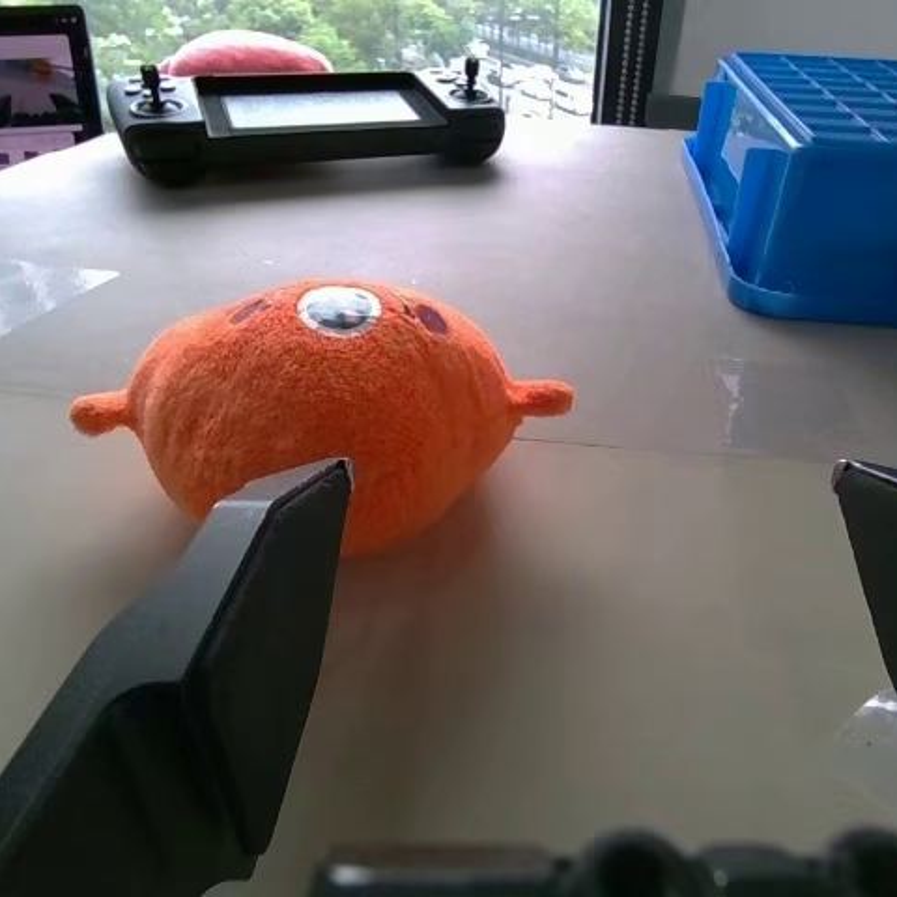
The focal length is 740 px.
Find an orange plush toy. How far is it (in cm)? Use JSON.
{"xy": [320, 402], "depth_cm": 15.1}
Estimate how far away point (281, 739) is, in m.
0.078
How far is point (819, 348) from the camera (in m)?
0.283
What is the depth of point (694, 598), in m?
0.171
